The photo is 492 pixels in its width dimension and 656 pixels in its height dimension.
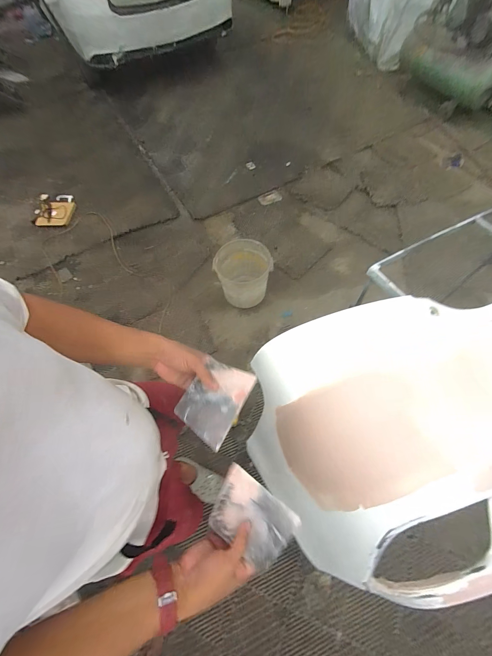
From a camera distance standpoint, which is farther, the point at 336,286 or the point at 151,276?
the point at 151,276

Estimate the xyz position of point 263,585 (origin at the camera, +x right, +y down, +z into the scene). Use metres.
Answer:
(0.073, 1.063, 1.133)

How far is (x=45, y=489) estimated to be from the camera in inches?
9.62

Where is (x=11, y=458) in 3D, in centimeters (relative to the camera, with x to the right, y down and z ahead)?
(-19.0, 10.6, 22.2)

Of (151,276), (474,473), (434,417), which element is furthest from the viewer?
(151,276)

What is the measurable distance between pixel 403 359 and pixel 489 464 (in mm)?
203

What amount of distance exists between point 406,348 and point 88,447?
1.844 ft

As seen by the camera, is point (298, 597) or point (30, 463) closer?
point (30, 463)

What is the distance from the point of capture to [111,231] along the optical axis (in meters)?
2.06

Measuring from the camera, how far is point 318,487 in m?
0.57

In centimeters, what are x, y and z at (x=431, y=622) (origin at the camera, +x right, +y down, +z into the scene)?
(72.9, 115.3, 107.6)

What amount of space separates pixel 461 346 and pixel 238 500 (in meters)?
0.49

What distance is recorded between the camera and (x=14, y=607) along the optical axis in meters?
0.21

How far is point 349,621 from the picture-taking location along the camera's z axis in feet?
3.48

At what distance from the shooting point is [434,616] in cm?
108.2

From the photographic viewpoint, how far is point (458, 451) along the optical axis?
45.4 centimetres

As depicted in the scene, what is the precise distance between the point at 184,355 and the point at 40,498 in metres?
0.28

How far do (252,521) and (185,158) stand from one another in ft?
8.89

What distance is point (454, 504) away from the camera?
1.392 ft

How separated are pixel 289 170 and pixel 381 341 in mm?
2202

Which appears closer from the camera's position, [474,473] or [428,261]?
[474,473]

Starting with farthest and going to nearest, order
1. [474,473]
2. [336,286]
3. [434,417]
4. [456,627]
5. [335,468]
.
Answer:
[336,286]
[456,627]
[335,468]
[434,417]
[474,473]

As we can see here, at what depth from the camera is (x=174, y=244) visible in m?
2.00
